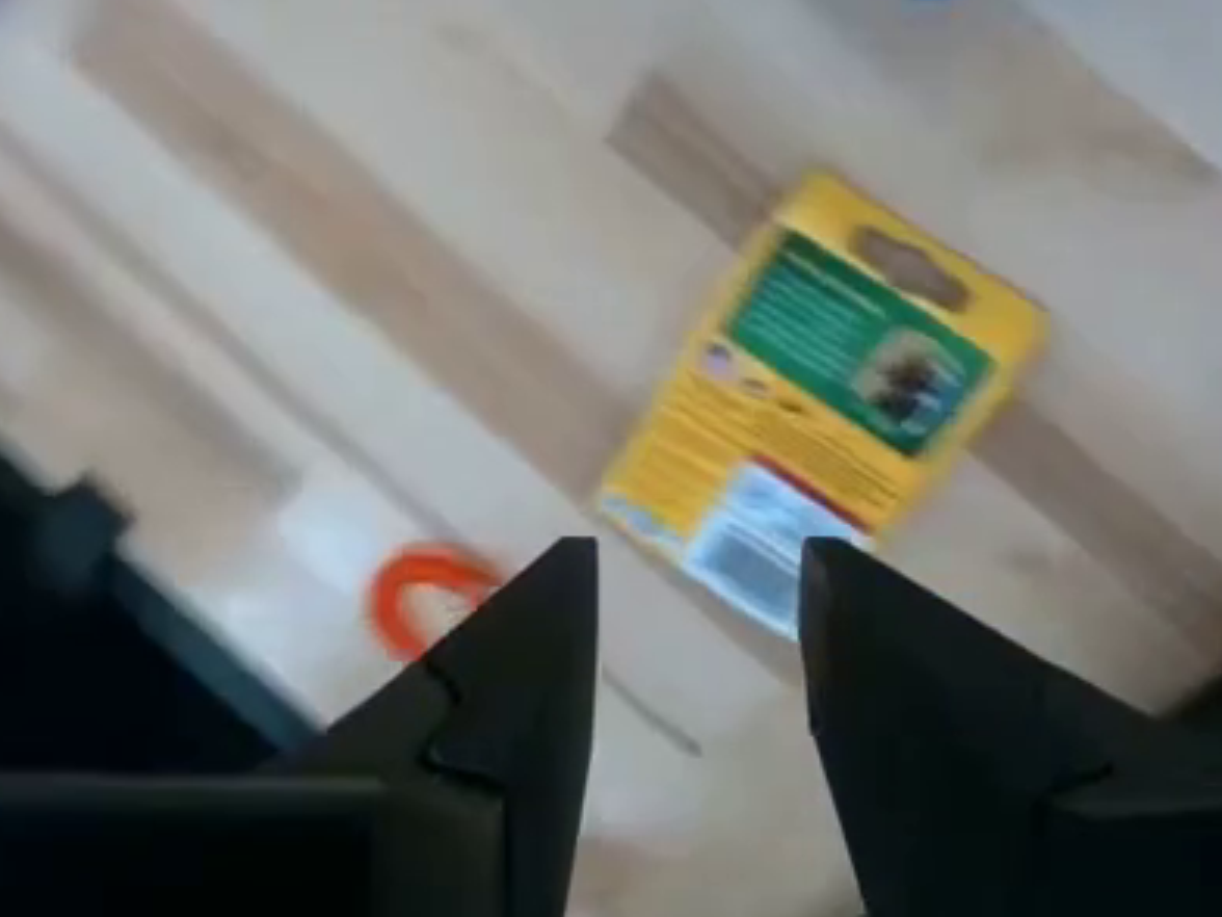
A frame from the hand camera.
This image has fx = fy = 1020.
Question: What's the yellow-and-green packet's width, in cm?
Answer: 7.5 centimetres

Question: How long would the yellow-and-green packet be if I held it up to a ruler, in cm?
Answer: 11.4 centimetres

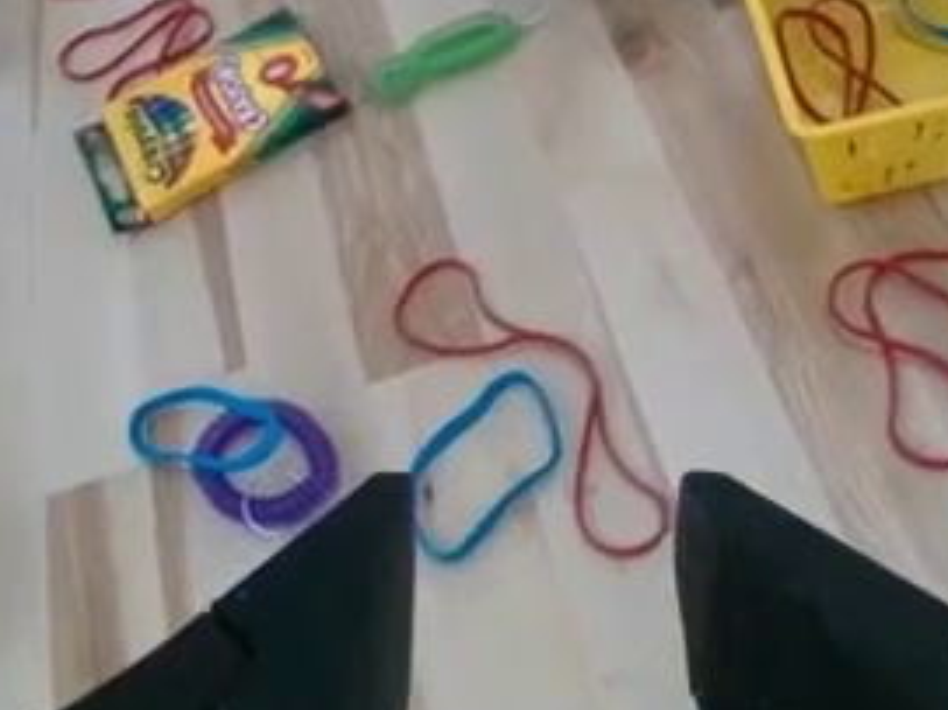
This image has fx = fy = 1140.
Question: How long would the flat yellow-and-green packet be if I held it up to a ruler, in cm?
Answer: 11.4 centimetres

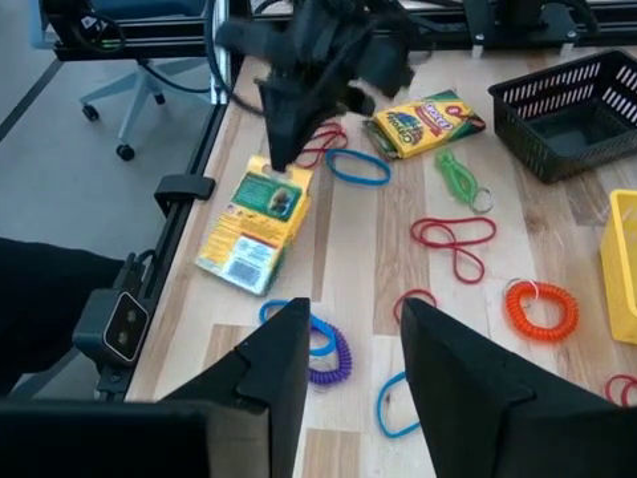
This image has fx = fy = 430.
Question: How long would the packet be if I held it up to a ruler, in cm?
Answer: 10.5 centimetres

